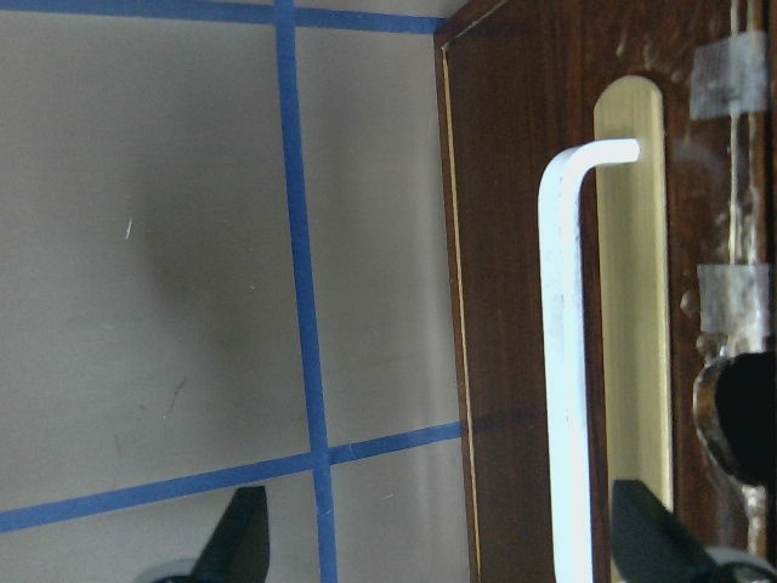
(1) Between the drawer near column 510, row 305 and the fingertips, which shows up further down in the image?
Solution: the fingertips
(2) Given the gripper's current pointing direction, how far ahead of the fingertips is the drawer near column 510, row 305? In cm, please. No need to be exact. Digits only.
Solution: 13
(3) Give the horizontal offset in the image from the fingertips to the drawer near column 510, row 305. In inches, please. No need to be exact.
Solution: right by 2
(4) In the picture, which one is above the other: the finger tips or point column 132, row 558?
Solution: the finger tips
